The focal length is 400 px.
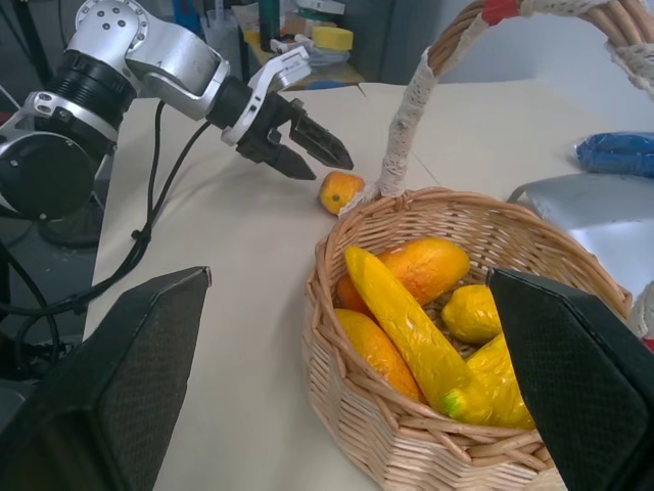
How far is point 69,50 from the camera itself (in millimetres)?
300

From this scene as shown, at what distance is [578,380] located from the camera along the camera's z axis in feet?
0.221

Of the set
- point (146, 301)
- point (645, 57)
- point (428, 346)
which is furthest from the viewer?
point (428, 346)

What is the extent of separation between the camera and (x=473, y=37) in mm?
212

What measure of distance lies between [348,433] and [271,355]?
10.0 cm

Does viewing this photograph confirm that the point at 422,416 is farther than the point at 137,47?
No

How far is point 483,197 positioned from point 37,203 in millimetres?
322

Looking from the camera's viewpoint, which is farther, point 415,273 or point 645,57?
point 415,273

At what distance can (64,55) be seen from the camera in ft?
0.988

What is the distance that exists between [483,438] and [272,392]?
0.159 metres

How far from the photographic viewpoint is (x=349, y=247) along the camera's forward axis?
283 mm

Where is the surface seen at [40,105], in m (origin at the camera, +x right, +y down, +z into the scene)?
(-0.200, -0.098, 0.286)

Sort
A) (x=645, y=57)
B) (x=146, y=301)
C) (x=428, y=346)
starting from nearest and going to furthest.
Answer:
1. (x=146, y=301)
2. (x=645, y=57)
3. (x=428, y=346)

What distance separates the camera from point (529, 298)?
0.083m

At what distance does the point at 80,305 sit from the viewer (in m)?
0.324

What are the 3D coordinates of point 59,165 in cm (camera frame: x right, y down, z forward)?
(-18.4, -5.5, 28.3)

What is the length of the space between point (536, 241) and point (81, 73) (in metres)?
0.360

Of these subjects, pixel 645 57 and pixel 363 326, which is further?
pixel 363 326

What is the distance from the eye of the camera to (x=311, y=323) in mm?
222

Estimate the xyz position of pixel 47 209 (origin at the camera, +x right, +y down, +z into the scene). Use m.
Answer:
(-0.195, -0.024, 0.286)

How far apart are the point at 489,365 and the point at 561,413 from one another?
0.198m

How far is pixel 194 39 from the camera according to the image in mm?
315

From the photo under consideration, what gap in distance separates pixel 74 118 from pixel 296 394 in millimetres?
260
